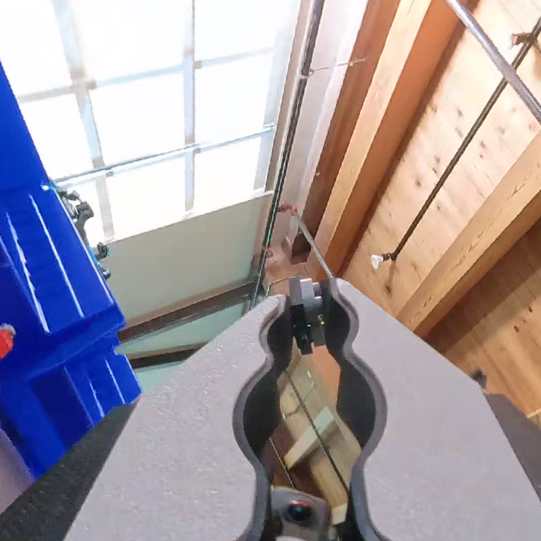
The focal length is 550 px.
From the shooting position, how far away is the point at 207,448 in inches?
3.28

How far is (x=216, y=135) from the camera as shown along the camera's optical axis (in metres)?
4.392

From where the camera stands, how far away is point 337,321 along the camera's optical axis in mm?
125

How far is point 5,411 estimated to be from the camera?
1.314ft

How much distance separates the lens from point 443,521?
6.8 centimetres

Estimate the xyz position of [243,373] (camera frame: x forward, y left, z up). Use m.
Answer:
(0.101, 0.005, -0.021)

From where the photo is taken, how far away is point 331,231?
5.026 m

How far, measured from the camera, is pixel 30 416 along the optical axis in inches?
15.84

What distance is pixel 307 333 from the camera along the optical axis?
0.136m

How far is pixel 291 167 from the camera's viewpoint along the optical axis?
4.983m
